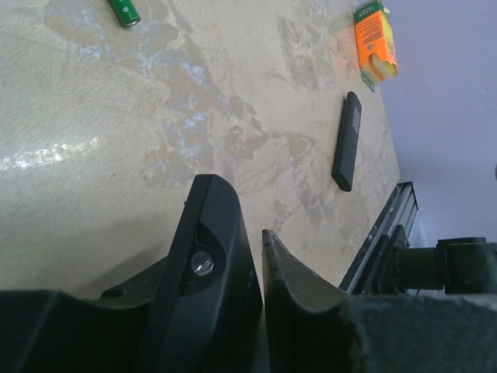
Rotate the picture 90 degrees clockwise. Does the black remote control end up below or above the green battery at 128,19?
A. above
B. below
B.
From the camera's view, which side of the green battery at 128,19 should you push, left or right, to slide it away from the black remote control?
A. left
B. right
B.
